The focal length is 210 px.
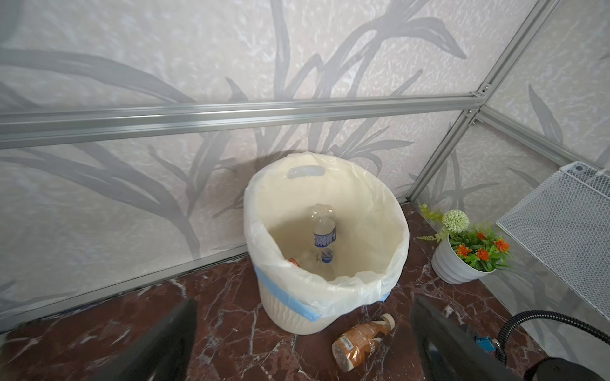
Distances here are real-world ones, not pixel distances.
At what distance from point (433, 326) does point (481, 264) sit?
2.075ft

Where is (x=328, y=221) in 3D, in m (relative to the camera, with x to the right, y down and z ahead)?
(0.062, 0.075, 0.535)

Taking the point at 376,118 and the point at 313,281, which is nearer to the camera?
the point at 313,281

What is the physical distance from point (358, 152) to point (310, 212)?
20.5cm

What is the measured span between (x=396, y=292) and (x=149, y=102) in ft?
2.202

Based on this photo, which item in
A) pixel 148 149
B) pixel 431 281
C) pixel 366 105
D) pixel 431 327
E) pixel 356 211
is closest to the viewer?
pixel 431 327

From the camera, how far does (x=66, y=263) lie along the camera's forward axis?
414mm

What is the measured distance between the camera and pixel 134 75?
277mm

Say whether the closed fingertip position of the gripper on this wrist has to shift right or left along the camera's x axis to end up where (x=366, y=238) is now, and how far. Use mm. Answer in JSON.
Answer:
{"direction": "right", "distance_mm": 133}

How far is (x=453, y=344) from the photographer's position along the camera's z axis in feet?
0.226

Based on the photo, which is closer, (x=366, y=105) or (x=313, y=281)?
(x=313, y=281)

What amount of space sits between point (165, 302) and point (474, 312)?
0.793 m

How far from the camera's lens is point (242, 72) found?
0.330m

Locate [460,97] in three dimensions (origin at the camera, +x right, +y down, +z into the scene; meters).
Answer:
(0.418, -0.229, 0.572)

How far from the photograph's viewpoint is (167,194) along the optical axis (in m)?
0.414

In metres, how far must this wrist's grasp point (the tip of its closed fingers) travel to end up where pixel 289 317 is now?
0.370

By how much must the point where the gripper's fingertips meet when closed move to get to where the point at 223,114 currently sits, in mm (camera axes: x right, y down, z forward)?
(-123, -159, 236)

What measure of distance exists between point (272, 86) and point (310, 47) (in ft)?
0.278

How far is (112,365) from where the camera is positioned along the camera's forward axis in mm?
61

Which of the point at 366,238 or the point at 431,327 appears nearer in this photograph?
the point at 431,327

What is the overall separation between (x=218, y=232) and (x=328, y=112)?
15.13 inches

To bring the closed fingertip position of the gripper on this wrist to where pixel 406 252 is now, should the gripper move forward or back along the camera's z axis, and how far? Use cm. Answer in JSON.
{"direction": "forward", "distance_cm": 22.6}

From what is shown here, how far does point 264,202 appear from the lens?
0.406m

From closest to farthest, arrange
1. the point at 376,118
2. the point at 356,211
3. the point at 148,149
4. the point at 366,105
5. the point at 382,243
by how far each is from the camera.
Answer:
the point at 148,149, the point at 382,243, the point at 366,105, the point at 356,211, the point at 376,118

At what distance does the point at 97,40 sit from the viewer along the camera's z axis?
24.2cm

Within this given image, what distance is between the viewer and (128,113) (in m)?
0.278

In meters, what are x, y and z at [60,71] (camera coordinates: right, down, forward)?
(-0.280, -0.127, 0.246)
